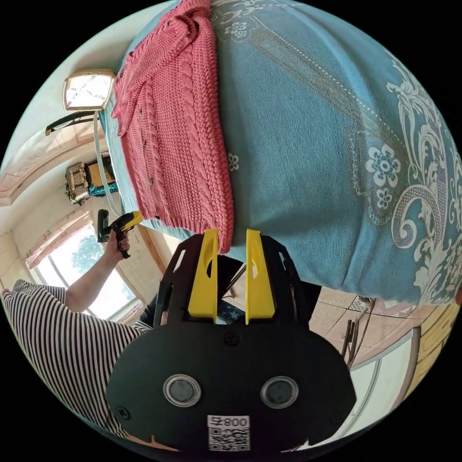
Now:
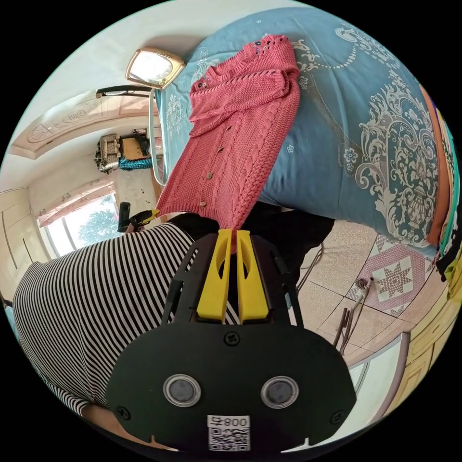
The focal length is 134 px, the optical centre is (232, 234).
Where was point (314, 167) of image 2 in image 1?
[295, 200]
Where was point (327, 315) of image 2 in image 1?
[330, 326]
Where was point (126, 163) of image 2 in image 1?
[96, 191]
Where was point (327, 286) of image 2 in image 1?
[327, 301]
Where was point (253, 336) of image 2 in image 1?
on the gripper
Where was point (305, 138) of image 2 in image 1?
[263, 128]
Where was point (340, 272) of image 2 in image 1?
hidden
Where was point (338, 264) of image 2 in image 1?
hidden
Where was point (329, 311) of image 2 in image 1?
[333, 322]
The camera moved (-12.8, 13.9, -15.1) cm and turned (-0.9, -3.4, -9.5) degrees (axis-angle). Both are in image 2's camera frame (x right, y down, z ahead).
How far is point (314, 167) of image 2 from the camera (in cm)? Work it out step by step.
In image 1: (295, 200)
Lens distortion: too large to triangulate
Estimated depth ≈ 26.9 cm
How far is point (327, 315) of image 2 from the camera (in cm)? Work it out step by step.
In image 1: (330, 326)
Lens distortion: too large to triangulate
Estimated depth ≈ 86.8 cm
